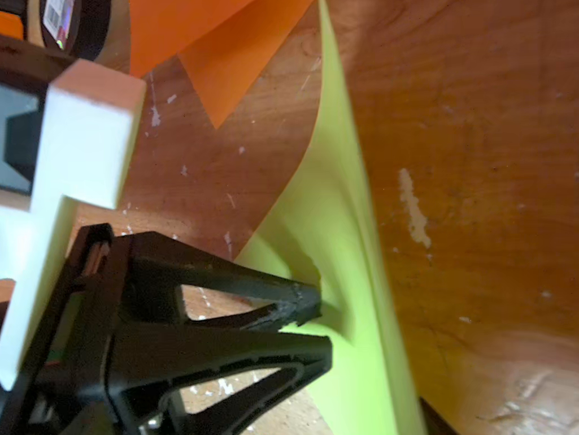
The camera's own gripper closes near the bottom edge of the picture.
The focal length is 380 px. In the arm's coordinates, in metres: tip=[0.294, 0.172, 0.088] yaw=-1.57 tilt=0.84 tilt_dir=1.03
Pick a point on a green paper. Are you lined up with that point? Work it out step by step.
Green paper: pixel (313, 242)
Going straight down, the gripper lands at: (391, 333)
Gap right in the image ≈ -0.037 m
Gap up in the image ≈ 0.029 m
Image right, in the arm's axes = (cos(yaw), sin(yaw)) = (cos(-1.57), sin(-1.57)) = (0.001, -1.000)
Image up, in the arm's axes = (-sin(yaw), cos(yaw)) = (1.000, 0.001)
Move = gap right · image right + gap up · image up = -0.037 · (0.001, -1.000) + 0.029 · (1.000, 0.001) = (0.029, 0.037) m
New position = tip + move = (0.294, 0.172) + (0.029, 0.037) = (0.323, 0.209) m
Distance to move = √(0.029² + 0.037²) = 0.047 m
Lined up (within 0.02 m)? 0.047 ≥ 0.02, so no
